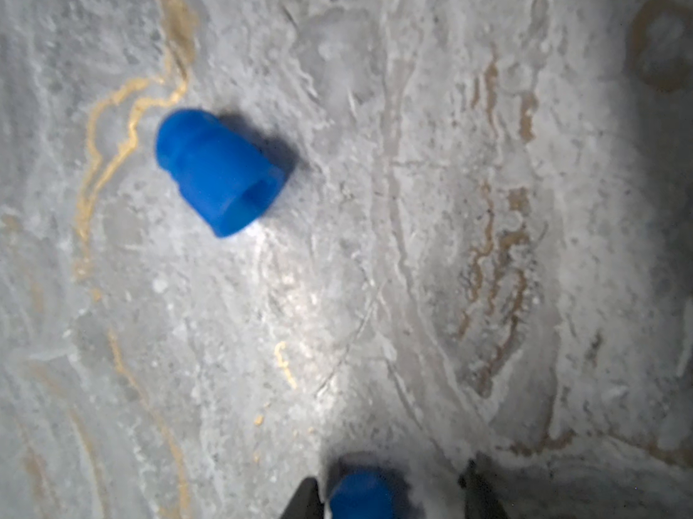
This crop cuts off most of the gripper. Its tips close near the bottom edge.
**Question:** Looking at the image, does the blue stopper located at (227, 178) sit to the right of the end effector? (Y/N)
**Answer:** N

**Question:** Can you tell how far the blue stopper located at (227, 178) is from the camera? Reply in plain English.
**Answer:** Looks like 0.072 meters.

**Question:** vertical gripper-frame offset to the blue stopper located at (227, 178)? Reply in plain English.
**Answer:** 0.068 meters up in the tool frame.

